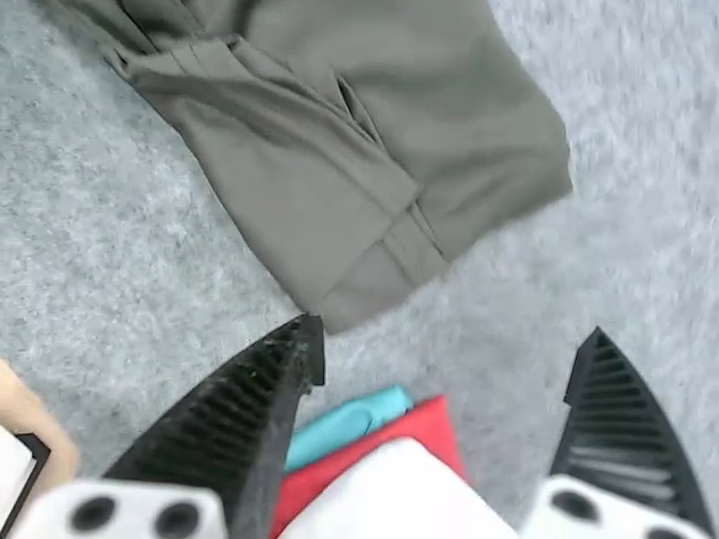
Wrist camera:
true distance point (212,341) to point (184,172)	0.08 m
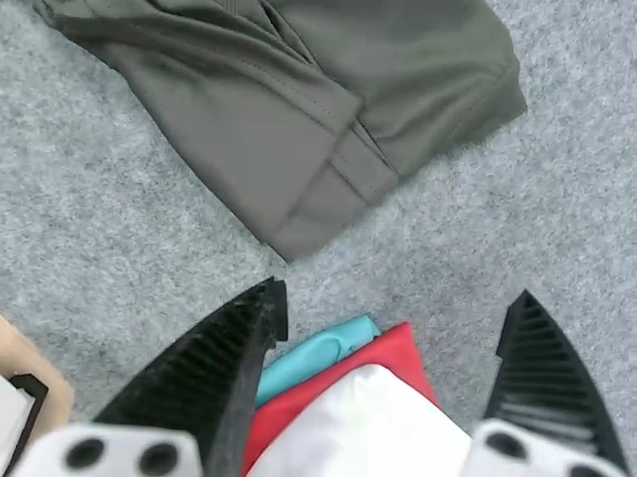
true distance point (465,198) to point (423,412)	0.11 m
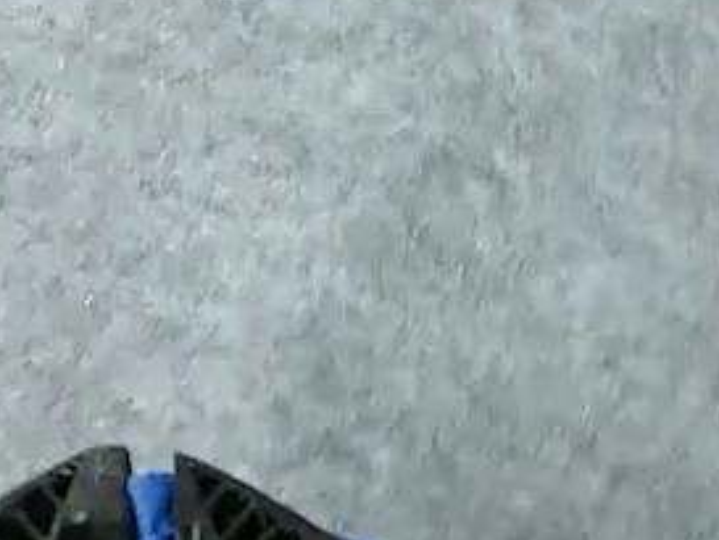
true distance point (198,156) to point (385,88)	0.05 m
